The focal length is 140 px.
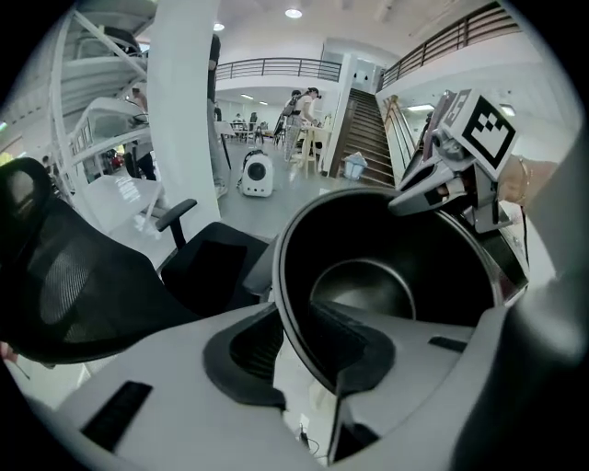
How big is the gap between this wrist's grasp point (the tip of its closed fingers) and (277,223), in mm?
1199

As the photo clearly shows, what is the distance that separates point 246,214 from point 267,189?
0.339 metres

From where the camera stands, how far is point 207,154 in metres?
0.695

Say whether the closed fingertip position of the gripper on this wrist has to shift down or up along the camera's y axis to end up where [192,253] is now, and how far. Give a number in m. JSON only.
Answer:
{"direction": "down", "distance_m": 0.051}

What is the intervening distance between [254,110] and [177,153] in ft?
16.971

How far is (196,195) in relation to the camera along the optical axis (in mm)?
745

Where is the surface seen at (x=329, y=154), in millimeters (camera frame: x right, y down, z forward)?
(554, -1298, 2037)

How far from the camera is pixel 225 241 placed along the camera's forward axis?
0.739 metres

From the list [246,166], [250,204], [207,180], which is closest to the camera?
[207,180]

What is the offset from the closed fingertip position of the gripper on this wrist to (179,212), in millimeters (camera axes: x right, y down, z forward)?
(-536, -150, 418)

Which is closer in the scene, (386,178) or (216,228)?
(216,228)

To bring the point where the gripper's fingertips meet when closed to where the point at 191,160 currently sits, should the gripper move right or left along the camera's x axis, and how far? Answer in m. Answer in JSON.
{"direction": "left", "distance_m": 0.581}

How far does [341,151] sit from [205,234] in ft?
7.384

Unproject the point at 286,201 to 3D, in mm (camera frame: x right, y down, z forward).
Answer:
(-94, -381, 1571)

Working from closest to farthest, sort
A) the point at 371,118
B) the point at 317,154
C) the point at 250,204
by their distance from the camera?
1. the point at 250,204
2. the point at 317,154
3. the point at 371,118

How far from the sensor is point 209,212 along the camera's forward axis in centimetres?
90.0

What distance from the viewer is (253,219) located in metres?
1.283

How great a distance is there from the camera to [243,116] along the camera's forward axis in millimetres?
3889

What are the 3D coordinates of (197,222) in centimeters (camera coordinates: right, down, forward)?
(-65.7, -8.0, 82.4)

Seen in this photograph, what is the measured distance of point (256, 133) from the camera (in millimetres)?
3820

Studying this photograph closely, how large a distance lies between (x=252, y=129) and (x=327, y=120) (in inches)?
124.43

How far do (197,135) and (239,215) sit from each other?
0.805 m

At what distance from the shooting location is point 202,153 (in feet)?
2.150

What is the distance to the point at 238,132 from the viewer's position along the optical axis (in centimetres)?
384.2

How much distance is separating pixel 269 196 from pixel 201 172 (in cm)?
92.0

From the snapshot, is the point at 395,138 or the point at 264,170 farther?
the point at 395,138

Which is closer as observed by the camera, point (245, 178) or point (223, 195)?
point (245, 178)
